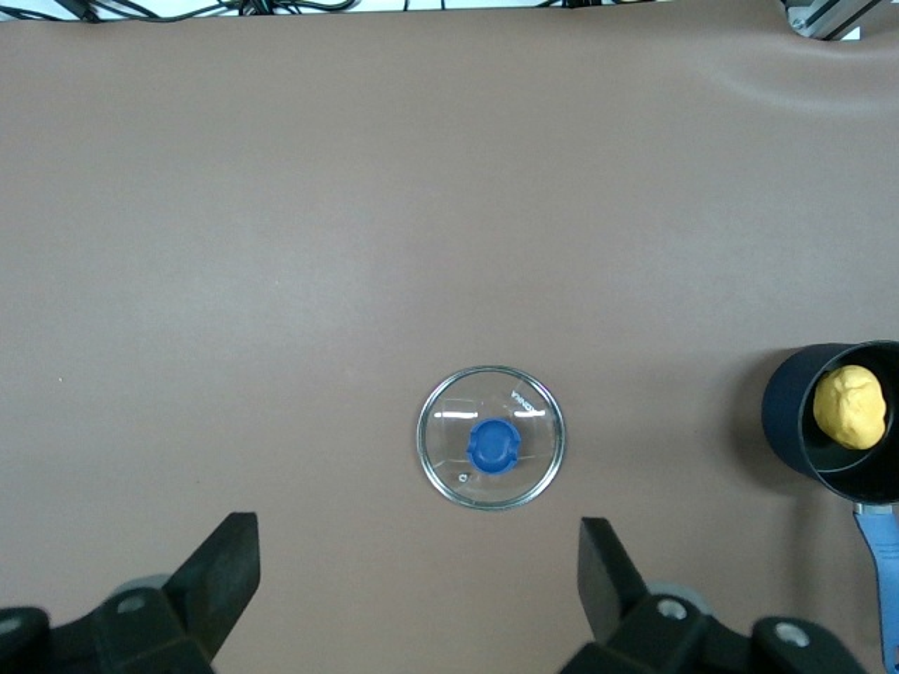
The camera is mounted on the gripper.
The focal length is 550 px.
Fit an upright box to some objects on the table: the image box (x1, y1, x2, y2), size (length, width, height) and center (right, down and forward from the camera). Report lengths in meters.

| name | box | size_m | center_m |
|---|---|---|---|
| glass pot lid | [417, 365, 566, 510] | [0.169, 0.167, 0.053] | [0.049, 0.119, 0.618] |

